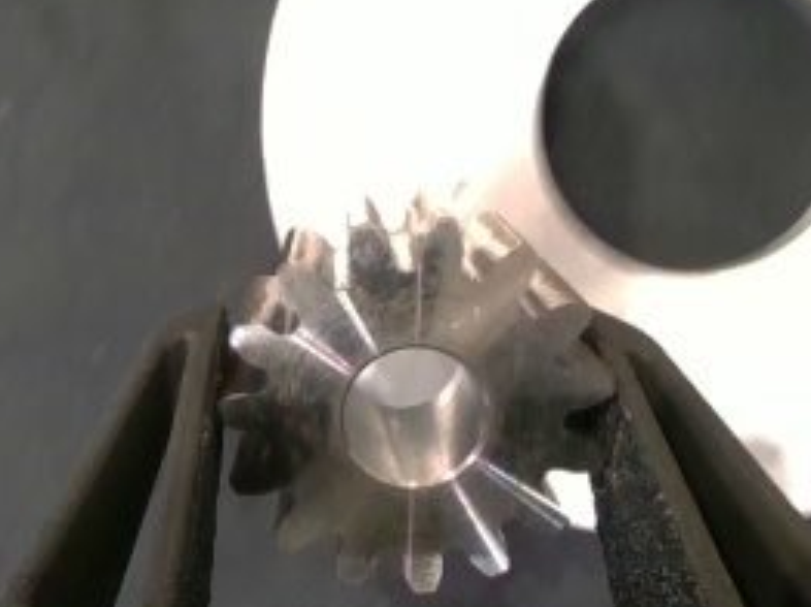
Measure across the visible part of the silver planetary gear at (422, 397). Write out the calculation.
True size ~ 4.0 cm
Endpoints: (234, 335), (587, 453)
Apparent size = sqrt((587 - 234)**2 + (453 - 335)**2) = 372 px
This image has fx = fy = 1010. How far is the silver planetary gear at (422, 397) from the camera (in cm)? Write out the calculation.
Distance = focal length * true size / apparent size = 1010 * 4.0 / 372 = 10.9 cm
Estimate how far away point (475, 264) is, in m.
0.108
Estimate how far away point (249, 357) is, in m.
0.108
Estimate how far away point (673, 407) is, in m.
0.103
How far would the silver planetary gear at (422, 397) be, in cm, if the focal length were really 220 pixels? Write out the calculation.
Distance = focal length * true size / apparent size = 220 * 4.0 / 372 = 2.4 cm
